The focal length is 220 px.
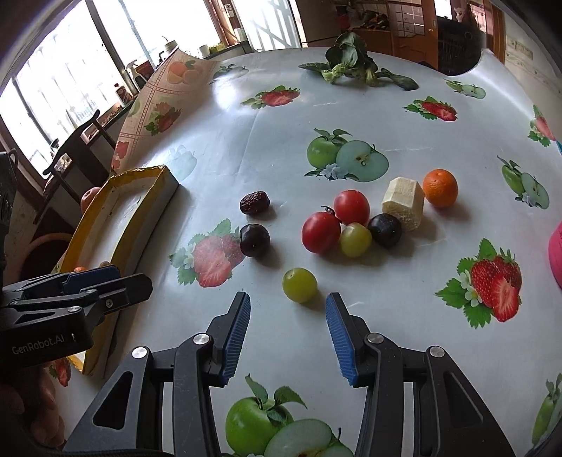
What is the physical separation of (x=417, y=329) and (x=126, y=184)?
451 millimetres

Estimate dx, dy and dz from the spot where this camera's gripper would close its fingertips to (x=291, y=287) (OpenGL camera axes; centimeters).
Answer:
(0.2, 0.6, -1.6)

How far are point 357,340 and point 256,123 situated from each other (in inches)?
11.63

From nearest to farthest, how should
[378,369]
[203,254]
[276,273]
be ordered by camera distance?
[378,369] → [276,273] → [203,254]

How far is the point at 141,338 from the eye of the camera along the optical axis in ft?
0.551

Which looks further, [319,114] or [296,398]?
[319,114]

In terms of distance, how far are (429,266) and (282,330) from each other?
0.395 ft

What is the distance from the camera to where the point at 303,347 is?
0.446 feet

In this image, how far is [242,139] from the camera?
0.269 m

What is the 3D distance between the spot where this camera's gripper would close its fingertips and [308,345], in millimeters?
37

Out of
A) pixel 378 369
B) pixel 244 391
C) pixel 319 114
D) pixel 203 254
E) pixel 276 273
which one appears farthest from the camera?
pixel 319 114

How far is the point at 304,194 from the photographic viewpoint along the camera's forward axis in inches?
8.27

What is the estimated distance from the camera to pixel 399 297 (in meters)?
0.135

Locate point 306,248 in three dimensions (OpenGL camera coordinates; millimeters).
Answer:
(15, -5, -169)

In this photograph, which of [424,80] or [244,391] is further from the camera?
[424,80]

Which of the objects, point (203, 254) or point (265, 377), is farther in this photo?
point (203, 254)

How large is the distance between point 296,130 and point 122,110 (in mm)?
1268

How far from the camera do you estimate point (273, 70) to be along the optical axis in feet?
1.082

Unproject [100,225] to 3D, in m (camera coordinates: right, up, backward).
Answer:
(-0.346, 0.030, -0.292)

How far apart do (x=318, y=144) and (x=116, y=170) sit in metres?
0.432

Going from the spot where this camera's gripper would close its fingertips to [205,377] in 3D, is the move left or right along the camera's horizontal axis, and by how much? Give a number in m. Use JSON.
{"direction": "left", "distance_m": 0.029}

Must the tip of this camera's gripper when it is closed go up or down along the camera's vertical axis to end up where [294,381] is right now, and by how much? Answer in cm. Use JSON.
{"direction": "down", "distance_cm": 5.6}

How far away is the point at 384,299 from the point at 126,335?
0.838 feet

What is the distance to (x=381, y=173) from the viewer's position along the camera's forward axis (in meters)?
0.199

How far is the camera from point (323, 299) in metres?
0.152

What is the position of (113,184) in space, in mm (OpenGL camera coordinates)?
(-327, 109, -302)

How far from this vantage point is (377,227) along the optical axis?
0.500ft
